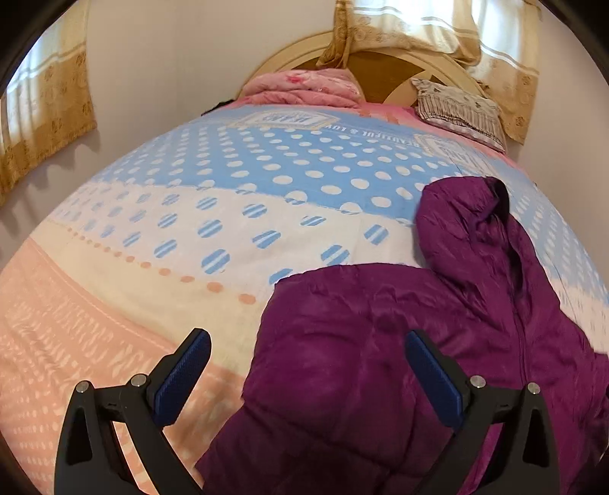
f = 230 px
Of point (x=388, y=357) and point (x=212, y=275), the more distant from the viewpoint is point (x=212, y=275).
Of point (x=126, y=179) and point (x=484, y=235), the more distant from the viewpoint is point (x=126, y=179).
Of point (x=396, y=213) and point (x=234, y=125), the more distant from the viewpoint is point (x=234, y=125).
Point (x=112, y=334) has a depth from the camera of 157 millimeters.
The segment joining point (x=484, y=235) and point (x=112, y=334) has a length of 437 millimeters.
